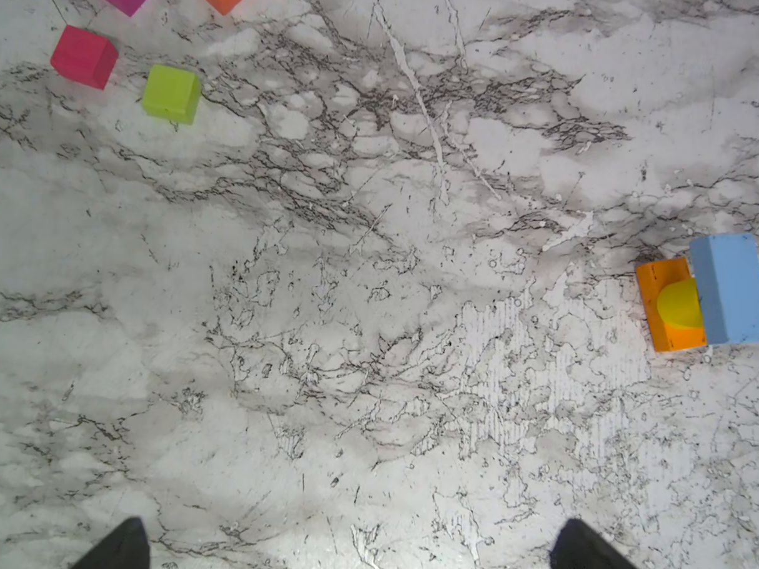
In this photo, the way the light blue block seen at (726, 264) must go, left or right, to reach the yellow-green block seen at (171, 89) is left.
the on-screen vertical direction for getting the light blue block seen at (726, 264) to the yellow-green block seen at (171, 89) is up
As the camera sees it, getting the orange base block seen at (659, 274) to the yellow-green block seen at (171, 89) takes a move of 33 cm to the left, 12 cm up and 0 cm back.
